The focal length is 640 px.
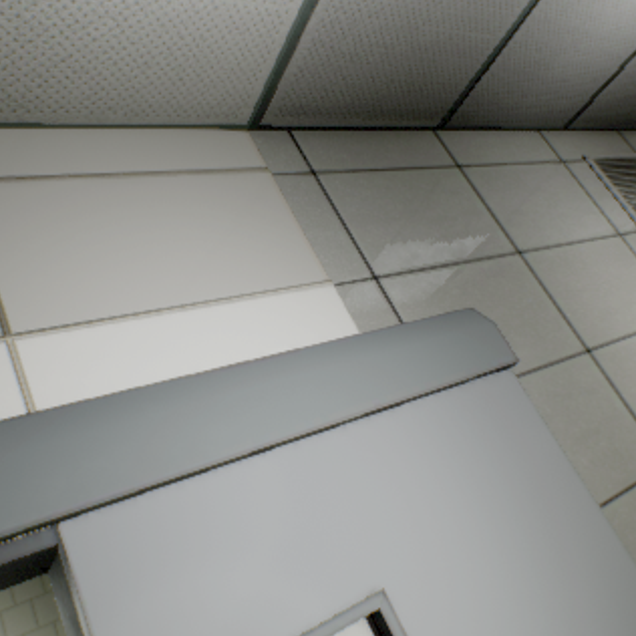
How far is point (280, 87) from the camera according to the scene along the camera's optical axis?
2.23 metres

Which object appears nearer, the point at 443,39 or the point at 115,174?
the point at 115,174

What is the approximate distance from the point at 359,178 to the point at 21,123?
1203 mm

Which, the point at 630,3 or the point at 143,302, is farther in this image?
the point at 630,3

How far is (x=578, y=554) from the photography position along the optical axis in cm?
182

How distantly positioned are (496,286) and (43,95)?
66.9 inches

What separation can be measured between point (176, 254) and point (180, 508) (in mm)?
787

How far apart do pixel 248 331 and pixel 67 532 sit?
757 mm

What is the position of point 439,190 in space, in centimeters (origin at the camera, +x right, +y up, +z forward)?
(51, 54, 270)

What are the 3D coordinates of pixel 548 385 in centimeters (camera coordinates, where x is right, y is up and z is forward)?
(82, -24, 231)

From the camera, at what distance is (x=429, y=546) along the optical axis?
1.62 meters

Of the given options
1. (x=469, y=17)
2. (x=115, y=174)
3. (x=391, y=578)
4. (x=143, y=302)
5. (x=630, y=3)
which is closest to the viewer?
(x=391, y=578)

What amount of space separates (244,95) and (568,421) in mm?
1585

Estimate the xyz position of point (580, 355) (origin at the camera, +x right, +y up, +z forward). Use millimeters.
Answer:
(1011, -142, 2491)

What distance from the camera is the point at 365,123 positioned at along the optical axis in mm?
2642

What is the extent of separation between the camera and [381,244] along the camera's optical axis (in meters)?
2.33

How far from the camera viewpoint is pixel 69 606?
1359 millimetres

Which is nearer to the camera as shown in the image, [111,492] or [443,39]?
[111,492]

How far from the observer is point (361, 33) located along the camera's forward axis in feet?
7.17

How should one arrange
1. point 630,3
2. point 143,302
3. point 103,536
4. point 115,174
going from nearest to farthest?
point 103,536 < point 143,302 < point 115,174 < point 630,3

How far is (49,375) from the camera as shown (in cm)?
153

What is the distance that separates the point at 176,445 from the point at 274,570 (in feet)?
1.15

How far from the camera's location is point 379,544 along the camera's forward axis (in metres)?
1.57
